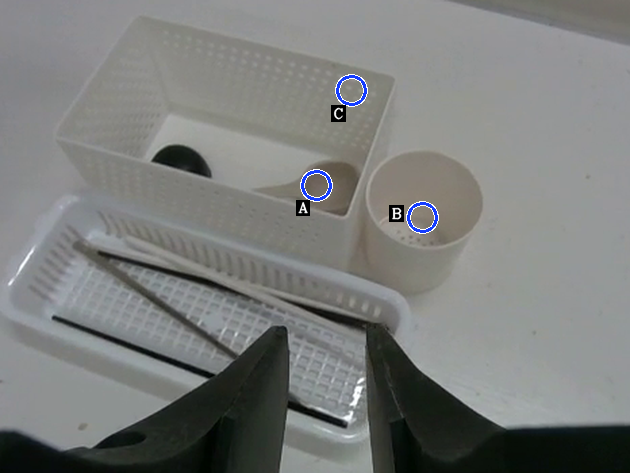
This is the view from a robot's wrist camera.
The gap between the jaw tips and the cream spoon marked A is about 28 cm.
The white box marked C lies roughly 28 cm from the fingertips.
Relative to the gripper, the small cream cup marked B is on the right.
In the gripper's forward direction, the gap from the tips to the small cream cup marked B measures 22 cm.
